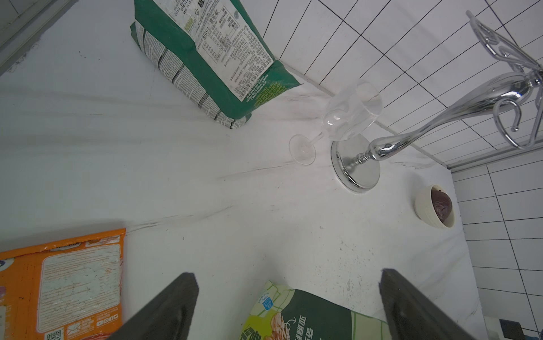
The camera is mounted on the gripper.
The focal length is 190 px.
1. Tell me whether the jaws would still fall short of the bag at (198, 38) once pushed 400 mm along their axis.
No.
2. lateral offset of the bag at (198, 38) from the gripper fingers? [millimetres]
Close to 110 mm to the left.
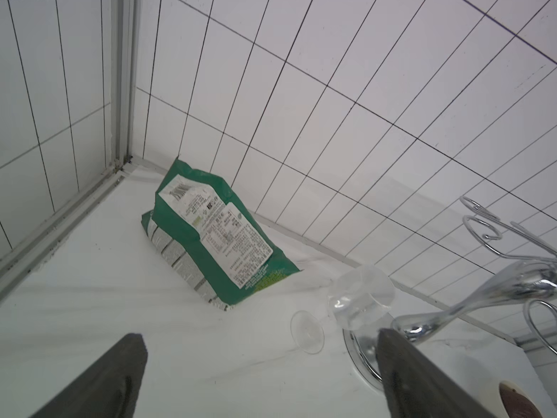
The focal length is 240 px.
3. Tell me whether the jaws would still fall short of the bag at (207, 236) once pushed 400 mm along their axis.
No.
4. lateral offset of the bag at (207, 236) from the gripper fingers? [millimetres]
Close to 62 mm to the left.
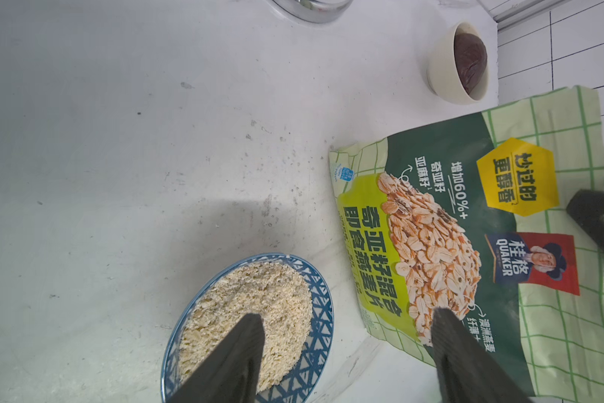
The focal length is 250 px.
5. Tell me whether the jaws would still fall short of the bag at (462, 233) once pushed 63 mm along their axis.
Yes.
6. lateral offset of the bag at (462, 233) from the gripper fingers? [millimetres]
Close to 91 mm to the right.
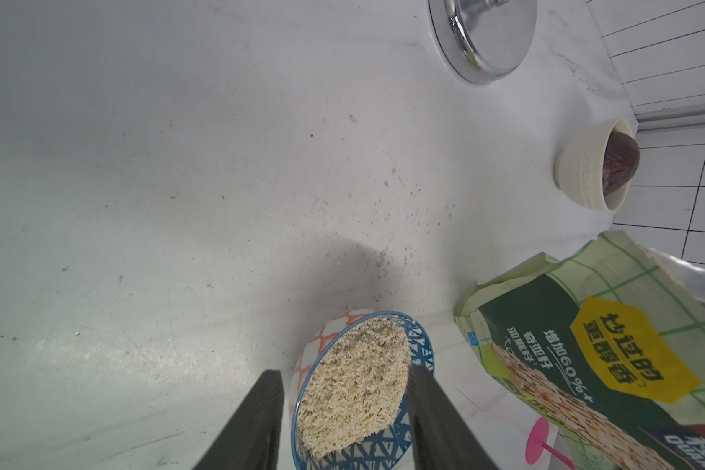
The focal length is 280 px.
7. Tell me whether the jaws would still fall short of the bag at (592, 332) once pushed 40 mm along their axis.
Yes.
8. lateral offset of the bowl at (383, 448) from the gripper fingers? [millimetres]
Close to 37 mm to the right.
